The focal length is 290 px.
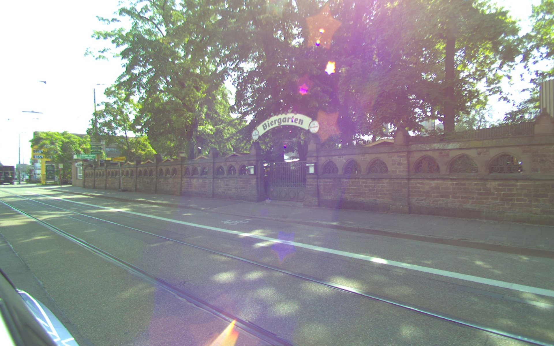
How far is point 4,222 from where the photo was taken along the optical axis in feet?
31.2

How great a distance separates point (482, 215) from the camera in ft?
26.1

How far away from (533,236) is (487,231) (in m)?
0.80

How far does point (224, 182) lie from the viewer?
51.6ft

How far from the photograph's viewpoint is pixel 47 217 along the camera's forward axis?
1075cm

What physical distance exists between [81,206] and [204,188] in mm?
6444

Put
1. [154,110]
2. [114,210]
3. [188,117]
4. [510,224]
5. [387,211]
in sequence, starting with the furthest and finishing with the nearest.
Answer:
[154,110] > [188,117] > [114,210] > [387,211] > [510,224]

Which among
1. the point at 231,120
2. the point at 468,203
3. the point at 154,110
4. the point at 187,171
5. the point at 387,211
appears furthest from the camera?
the point at 231,120

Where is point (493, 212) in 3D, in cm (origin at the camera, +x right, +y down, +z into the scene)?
(601, 106, 784)

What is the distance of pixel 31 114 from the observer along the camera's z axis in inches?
1115

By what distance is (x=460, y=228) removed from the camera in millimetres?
7098

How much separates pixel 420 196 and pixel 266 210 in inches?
219

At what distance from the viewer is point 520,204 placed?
7.46 metres

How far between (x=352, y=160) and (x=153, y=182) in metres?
15.7

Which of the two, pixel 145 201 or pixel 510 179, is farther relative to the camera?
pixel 145 201

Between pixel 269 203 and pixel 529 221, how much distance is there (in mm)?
9144

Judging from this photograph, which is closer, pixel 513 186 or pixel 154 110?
pixel 513 186

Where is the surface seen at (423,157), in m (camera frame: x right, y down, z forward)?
(4.76, -0.44, 9.11)

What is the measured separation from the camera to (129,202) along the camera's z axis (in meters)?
17.9

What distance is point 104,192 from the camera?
27.1m

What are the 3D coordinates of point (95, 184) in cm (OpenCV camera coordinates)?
(-1875, 126, 3039)

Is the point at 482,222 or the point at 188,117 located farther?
the point at 188,117

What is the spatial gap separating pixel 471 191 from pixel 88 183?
3497 centimetres
